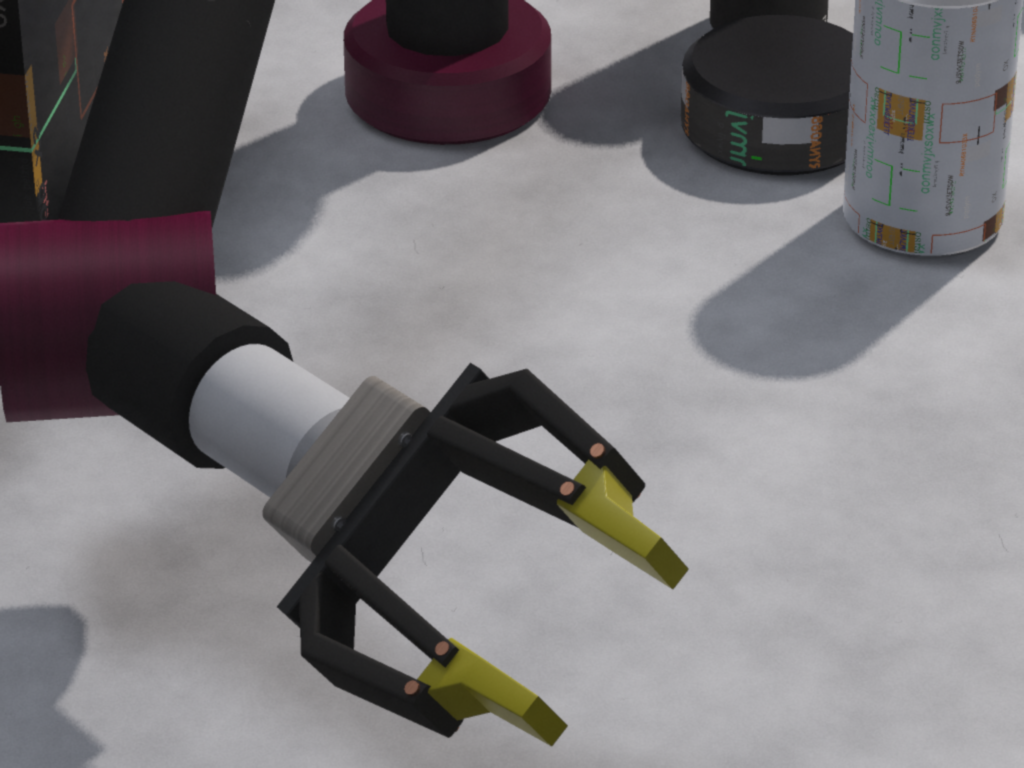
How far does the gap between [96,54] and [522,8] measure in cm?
19.2

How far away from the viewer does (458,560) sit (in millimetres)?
1271

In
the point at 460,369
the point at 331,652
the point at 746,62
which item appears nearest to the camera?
the point at 331,652

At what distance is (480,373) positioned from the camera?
3.672 feet

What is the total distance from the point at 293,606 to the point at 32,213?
0.355 metres

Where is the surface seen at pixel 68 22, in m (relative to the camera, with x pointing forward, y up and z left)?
(1.426, 0.146, 0.179)

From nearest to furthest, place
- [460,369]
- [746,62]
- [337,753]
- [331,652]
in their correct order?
[331,652] < [337,753] < [460,369] < [746,62]

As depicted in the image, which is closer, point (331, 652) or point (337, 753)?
point (331, 652)

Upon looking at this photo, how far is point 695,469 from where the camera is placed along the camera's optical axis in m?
1.316

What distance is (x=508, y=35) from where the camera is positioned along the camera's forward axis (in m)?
1.520

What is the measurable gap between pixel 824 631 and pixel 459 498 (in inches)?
5.94

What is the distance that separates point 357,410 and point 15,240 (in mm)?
151

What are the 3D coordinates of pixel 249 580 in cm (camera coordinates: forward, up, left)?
(126.1, -7.0, 9.4)

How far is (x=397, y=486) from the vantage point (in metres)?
1.114

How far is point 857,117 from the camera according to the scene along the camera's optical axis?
1.419m

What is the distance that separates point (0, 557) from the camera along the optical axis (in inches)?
50.11

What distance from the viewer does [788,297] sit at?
4.637ft

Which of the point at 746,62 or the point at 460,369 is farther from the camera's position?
the point at 746,62

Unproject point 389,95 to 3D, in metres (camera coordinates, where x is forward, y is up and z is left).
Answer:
(1.503, 0.123, 0.052)

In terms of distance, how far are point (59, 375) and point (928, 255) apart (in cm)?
40.4

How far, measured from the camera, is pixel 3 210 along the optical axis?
141.0 cm

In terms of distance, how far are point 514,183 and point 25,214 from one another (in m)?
0.210
